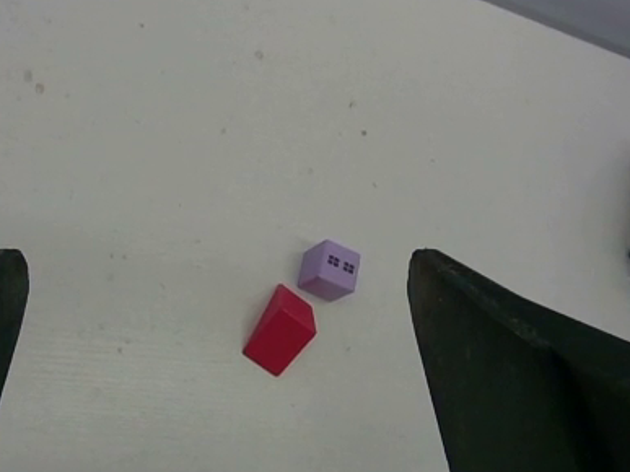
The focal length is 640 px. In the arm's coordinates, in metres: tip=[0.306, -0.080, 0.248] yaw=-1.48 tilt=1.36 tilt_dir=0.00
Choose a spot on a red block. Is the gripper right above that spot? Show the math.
Red block: pixel (285, 329)
Spot straight below the gripper: (55, 431)
Error right in the picture ≈ 0.133 m
Error up in the picture ≈ 0.066 m
Picture right, in the arm's axes = (cos(yaw), sin(yaw)) = (cos(-1.48), sin(-1.48)) = (0.091, -0.996)
Picture up, in the arm's axes = (-sin(yaw), cos(yaw)) = (0.996, 0.091)
Move = error right × picture right + error up × picture up = 0.133 × (0.091, -0.996) + 0.066 × (0.996, 0.091) = (0.078, -0.126) m
Target = tip + move = (0.306, -0.080) + (0.078, -0.126) = (0.384, -0.206) m
Length of the move = √(0.078² + (-0.126)²) = 0.148 m
Lined up (within 0.02 m)? 0.148 ≥ 0.02, so no
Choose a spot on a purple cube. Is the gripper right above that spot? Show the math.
Purple cube: pixel (328, 277)
Spot straight below the gripper: (55, 431)
Error right in the picture ≈ 0.161 m
Error up in the picture ≈ 0.102 m
Picture right, in the arm's axes = (cos(yaw), sin(yaw)) = (cos(-1.48), sin(-1.48)) = (0.091, -0.996)
Picture up, in the arm's axes = (-sin(yaw), cos(yaw)) = (0.996, 0.091)
Move = error right × picture right + error up × picture up = 0.161 × (0.091, -0.996) + 0.102 × (0.996, 0.091) = (0.116, -0.151) m
Target = tip + move = (0.306, -0.080) + (0.116, -0.151) = (0.422, -0.231) m
Length of the move = √(0.116² + (-0.151)²) = 0.190 m
Lined up (within 0.02 m)? 0.190 ≥ 0.02, so no
